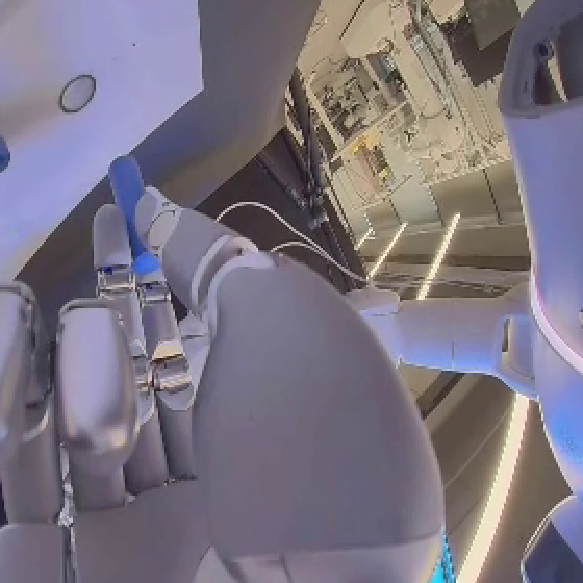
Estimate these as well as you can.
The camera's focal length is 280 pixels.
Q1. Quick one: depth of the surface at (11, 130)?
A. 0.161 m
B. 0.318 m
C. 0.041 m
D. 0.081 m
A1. D.

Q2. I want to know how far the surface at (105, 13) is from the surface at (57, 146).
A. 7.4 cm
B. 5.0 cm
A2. A.

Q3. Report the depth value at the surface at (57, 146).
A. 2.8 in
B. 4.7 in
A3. B.

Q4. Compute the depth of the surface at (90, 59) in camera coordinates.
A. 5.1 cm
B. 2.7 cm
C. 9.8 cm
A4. C.

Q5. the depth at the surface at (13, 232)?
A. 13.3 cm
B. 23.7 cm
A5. A.

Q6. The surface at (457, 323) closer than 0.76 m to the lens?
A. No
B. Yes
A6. B.

